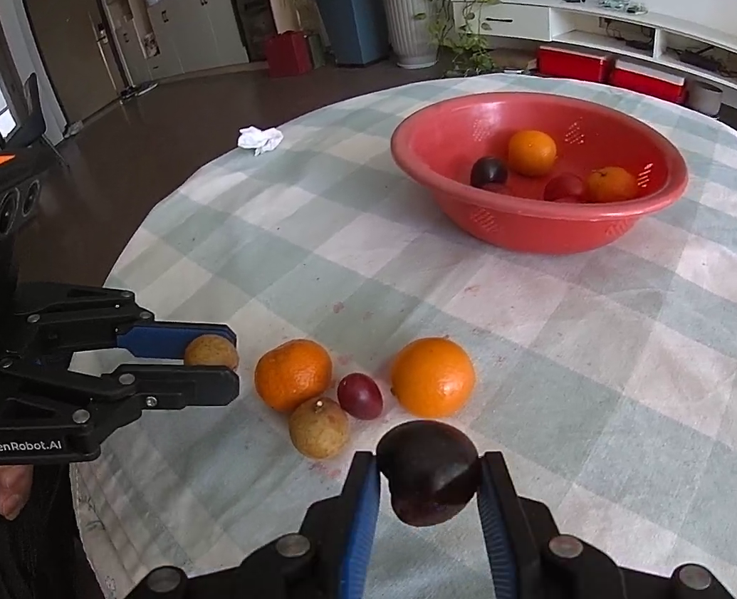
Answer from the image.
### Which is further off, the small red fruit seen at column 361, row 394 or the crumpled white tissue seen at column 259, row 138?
The crumpled white tissue.

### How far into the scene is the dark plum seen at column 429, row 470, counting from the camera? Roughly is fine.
10cm.

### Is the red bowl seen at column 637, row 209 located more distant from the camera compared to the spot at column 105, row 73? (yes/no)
No.

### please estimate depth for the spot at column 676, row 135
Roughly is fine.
36cm.

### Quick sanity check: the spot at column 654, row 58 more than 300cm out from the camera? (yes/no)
No.

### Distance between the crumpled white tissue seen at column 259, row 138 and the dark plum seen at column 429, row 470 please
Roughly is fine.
42cm.

